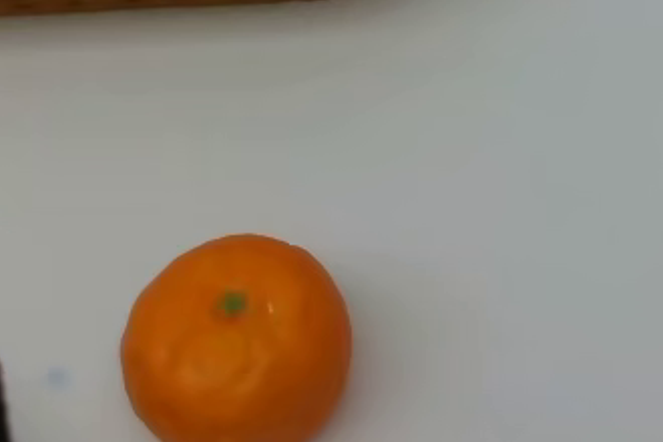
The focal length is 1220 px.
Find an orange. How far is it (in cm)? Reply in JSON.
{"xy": [236, 348], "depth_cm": 37.1}
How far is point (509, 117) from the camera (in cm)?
49.9
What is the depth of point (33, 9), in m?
0.545
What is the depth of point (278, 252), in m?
0.399
